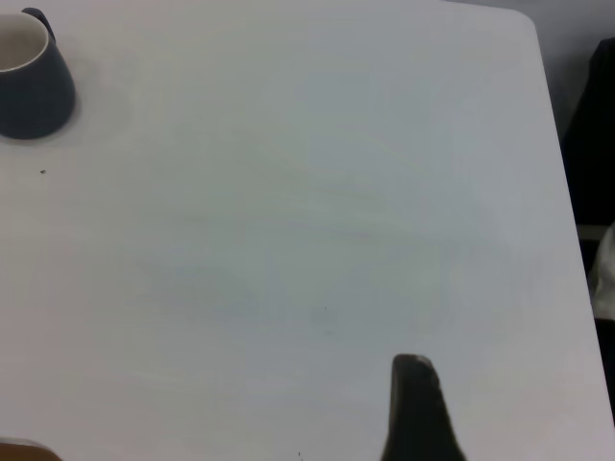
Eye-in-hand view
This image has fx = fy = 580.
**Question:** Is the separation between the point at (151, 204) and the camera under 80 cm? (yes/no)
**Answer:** Yes

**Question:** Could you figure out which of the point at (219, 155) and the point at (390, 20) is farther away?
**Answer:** Probably the point at (390, 20).

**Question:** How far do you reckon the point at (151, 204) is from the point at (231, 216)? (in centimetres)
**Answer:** About 7.5 cm.

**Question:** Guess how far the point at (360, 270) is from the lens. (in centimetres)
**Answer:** Maybe 52.9 cm.

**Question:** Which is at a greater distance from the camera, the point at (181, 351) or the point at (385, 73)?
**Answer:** The point at (385, 73) is deeper.

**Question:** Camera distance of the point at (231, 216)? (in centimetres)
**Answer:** Close to 54.7 cm.

